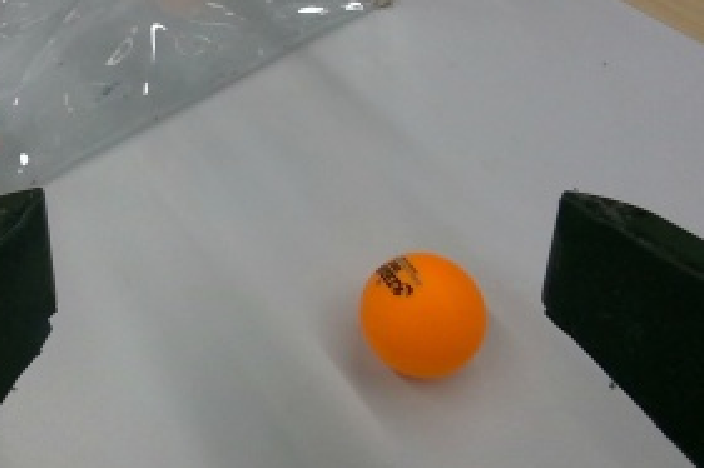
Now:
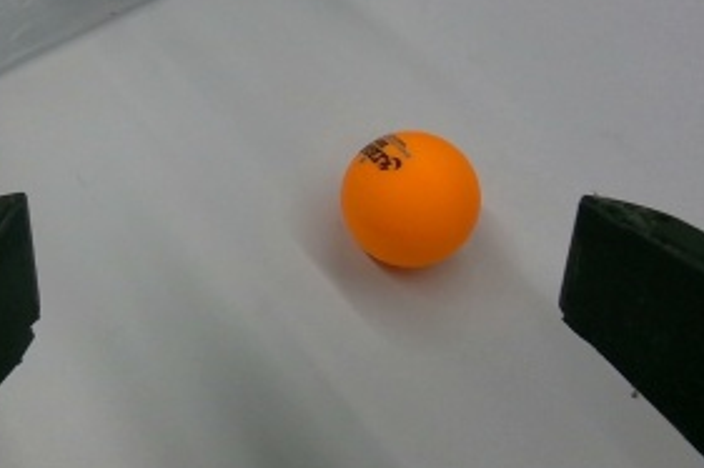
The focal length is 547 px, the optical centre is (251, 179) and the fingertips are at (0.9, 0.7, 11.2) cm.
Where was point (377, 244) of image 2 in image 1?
[395, 359]
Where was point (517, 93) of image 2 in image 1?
[526, 199]
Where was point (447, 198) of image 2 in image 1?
[456, 318]
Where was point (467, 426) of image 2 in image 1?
out of view
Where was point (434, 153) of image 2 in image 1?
[443, 280]
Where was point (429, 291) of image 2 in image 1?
[444, 400]
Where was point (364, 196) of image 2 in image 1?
[381, 318]
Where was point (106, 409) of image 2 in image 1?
out of view
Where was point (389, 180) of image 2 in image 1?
[402, 305]
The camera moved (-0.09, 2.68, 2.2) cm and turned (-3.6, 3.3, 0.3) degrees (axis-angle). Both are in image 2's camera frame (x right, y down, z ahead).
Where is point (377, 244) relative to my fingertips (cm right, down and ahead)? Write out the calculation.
Match in image 1: (395, 359)
Lens distortion: small
With the camera's turn undone = (395, 359) rotated by (3.6, -3.3, -0.3) degrees = (360, 319)
Parallax in y = 319 - 244 = 75 px
Pixels from centre = 319 - 179 = 140 px
Depth = (focal length * move down - pixels from centre * move ahead) / parallax = (547 * 2.68 - 140 * 2.2) / 75 = (1465.96 - 308) / 75 = 1157.96 / 75 = 15.4 cm
Right of the camera = (x - centre x) * depth / focal length = (377 - 251) * 15.4 / 547 = 3.5 cm
Down from the camera = (y - centre y) * depth / focal length = (244 - 179) * 15.4 / 547 = 1.8 cm
From the fingertips = (right, down, depth) - fingertips = (3.5, 1.8, 15.4) - (0.9, 0.7, 11.2) = (2.6, 1.1, 4.2) cm
Would the fingertips close on that exact spot? no
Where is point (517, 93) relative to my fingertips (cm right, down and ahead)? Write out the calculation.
Match in image 1: (526, 199)
Lens distortion: small
With the camera's turn undone = (526, 199) rotated by (3.6, -3.3, -0.3) degrees = (488, 163)
Parallax in y = 163 - 93 = 70 px
Pixels from centre = 163 - 179 = -16 px
Depth = (focal length * move down - pixels from centre * move ahead) / parallax = (547 * 2.68 - (-16) * 2.2) / 70 = (1465.96 - (-35.2)) / 70 = 1501.16 / 70 = 21.4 cm
Right of the camera = (x - centre x) * depth / focal length = (517 - 251) * 21.4 / 547 = 10.4 cm
Down from the camera = (y - centre y) * depth / focal length = (93 - 179) * 21.4 / 547 = -3.4 cm
From the fingertips = (right, down, depth) - fingertips = (10.4, -3.4, 21.4) - (0.9, 0.7, 11.2) = (9.5, -4.1, 10.2) cm
Would the fingertips close on that exact spot? no
